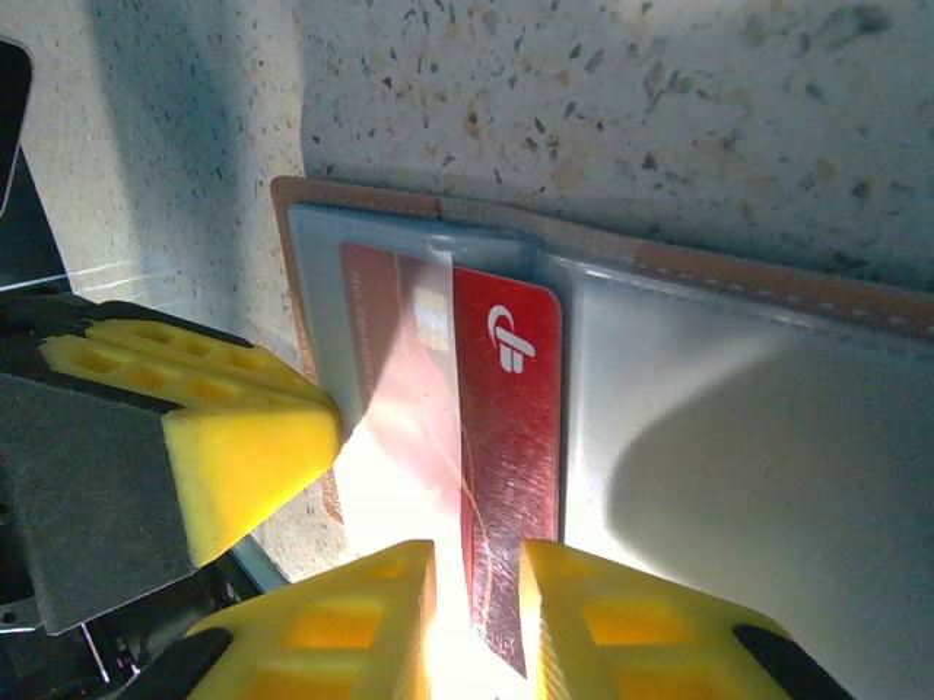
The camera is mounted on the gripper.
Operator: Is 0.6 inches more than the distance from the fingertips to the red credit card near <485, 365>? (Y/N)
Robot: N.
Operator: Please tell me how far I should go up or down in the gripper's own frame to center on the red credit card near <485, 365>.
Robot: Up: 1.1 inches.
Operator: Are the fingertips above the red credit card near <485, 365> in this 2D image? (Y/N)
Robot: N.
